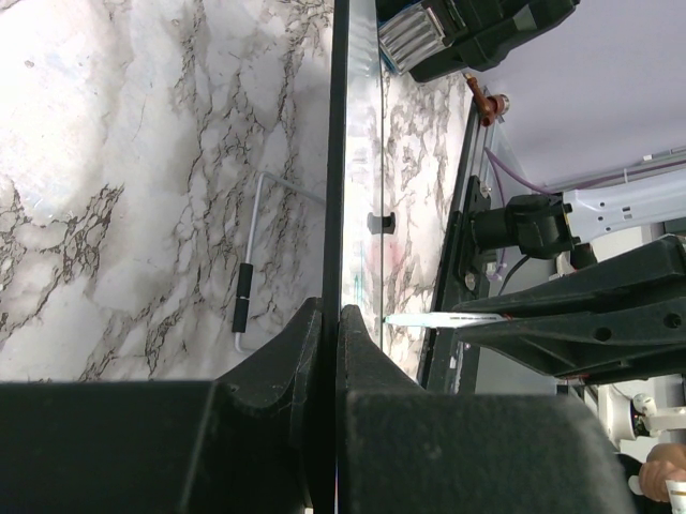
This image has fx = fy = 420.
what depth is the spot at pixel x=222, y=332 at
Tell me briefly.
Around 0.307 m.

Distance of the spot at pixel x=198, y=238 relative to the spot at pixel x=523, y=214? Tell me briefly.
approx 0.457 m

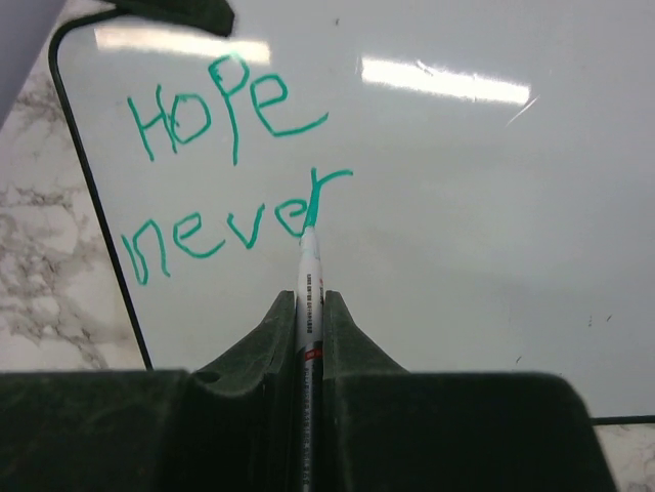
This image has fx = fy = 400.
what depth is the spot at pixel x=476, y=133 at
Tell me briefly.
Around 0.219 m.

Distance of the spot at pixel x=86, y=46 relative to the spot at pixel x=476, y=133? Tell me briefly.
approx 0.241 m

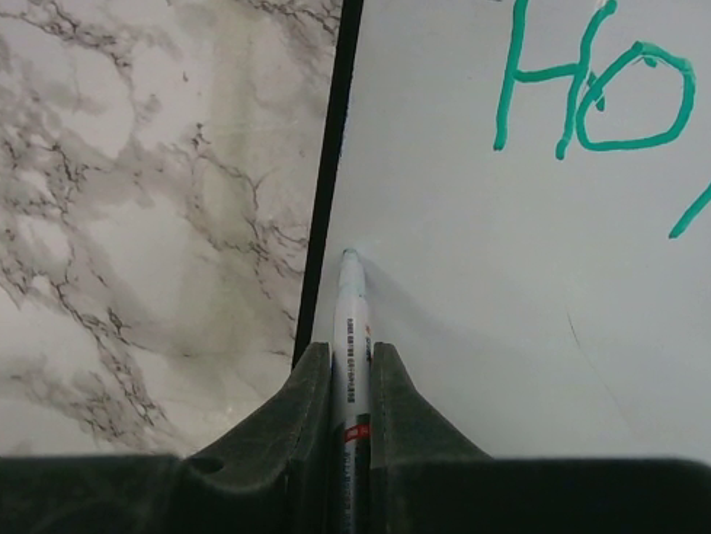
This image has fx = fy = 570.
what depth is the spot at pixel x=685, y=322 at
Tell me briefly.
Around 0.166 m.

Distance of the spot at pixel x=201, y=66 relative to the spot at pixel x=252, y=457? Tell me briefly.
approx 0.317 m

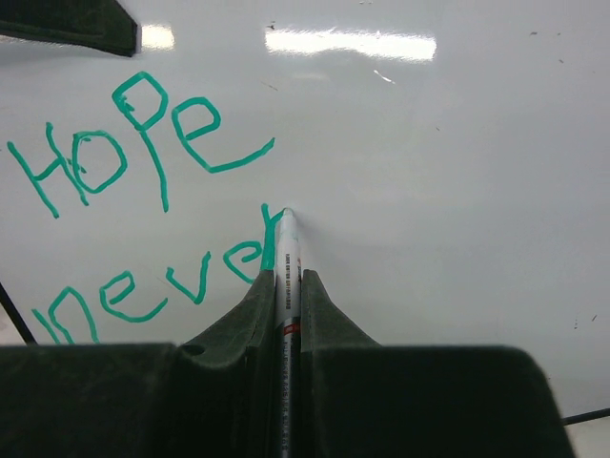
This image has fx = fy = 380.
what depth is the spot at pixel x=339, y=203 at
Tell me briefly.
Around 0.187 m.

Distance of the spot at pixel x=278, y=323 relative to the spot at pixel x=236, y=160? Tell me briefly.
approx 0.093 m

